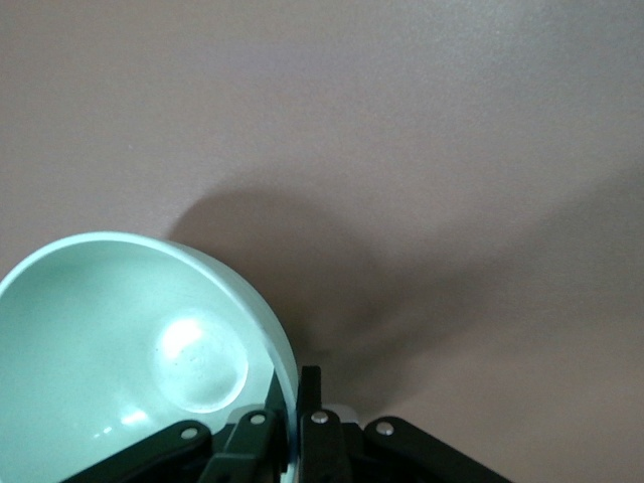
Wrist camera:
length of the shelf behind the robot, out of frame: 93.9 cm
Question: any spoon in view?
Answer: No, no spoon.

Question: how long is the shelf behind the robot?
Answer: The shelf is 93.9 cm long.

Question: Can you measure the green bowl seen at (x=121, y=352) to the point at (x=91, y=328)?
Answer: Approximately 0.7 inches.

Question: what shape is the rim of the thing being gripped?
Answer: Round

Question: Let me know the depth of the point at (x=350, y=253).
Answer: Approximately 7.1 inches.

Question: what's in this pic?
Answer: A black gripper is holding a pale mint-green bowl by its rim, tilted over a plain grey-beige surface with a soft shadow on it.

